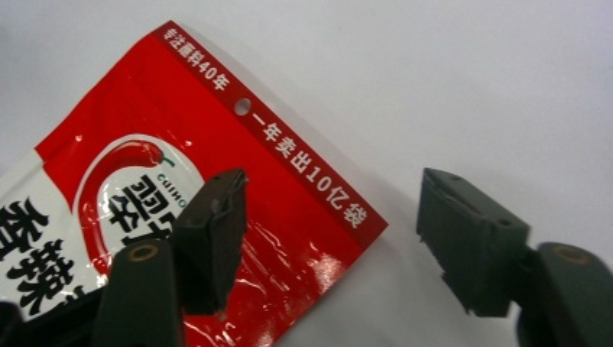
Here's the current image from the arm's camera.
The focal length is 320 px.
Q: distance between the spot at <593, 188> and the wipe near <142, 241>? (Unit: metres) There isn't a wipe in this view.
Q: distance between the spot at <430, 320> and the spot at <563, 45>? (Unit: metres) 0.124 m
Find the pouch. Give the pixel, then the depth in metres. <145, 180>, 0.146 m
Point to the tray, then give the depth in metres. I'd need a view that shows the tray, and this one doesn't.
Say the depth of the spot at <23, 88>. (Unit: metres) 0.187 m
